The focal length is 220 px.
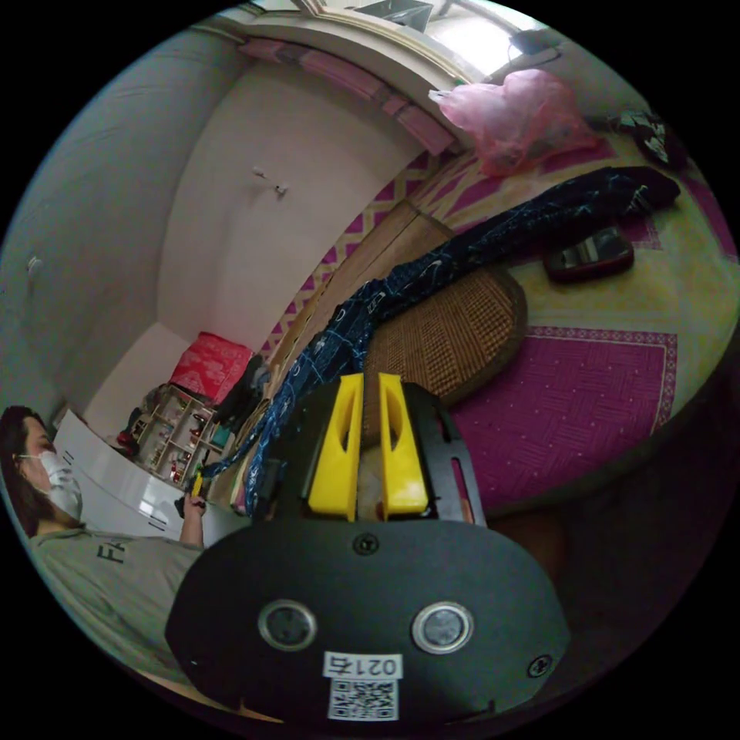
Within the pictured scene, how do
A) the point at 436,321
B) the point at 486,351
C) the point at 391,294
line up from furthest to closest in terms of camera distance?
1. the point at 391,294
2. the point at 436,321
3. the point at 486,351

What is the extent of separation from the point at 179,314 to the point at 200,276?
110.2cm

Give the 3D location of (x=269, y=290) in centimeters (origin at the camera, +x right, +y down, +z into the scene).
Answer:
(-140.1, -119.2, 268.3)

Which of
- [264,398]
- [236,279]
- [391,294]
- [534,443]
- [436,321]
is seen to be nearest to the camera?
[534,443]

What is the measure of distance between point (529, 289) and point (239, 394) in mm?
1253

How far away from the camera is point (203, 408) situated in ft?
10.012

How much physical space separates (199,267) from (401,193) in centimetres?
284.6

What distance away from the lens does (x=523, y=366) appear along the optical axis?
0.219 meters

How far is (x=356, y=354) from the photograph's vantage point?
1.682 feet

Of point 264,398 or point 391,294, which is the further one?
point 264,398

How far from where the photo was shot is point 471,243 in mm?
340

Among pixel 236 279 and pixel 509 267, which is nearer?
pixel 509 267

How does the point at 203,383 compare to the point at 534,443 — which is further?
the point at 203,383

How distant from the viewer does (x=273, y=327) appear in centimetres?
315.5

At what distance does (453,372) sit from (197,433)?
4.018m

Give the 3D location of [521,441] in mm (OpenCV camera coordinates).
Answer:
(150, 63, 184)

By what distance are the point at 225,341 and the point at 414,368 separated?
404.9 centimetres

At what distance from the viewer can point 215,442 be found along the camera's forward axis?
2969 millimetres

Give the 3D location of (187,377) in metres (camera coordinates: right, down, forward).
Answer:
(-2.982, -0.011, 2.815)

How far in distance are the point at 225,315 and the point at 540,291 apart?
12.795ft

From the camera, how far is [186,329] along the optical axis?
3191mm

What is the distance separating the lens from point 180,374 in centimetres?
276.5

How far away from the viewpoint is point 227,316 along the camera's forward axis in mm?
3015
